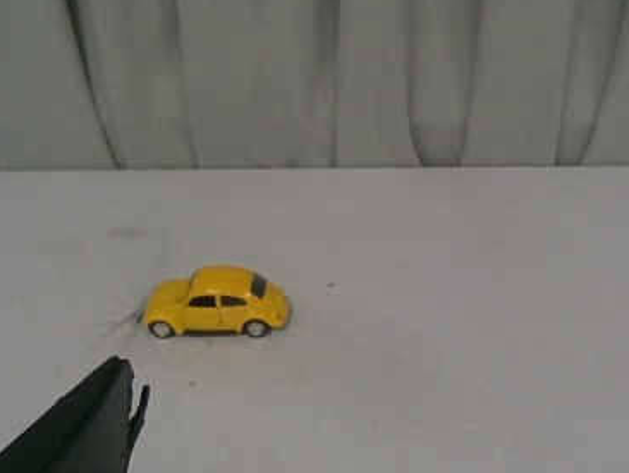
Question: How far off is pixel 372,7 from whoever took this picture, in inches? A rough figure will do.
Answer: 23 in

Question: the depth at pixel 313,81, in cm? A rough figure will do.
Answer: 63 cm

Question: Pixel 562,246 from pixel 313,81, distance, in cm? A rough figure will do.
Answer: 27 cm

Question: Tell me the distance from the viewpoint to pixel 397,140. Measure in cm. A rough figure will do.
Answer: 66 cm

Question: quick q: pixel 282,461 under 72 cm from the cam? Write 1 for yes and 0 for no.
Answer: 1

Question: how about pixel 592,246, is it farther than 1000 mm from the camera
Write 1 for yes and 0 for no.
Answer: 0

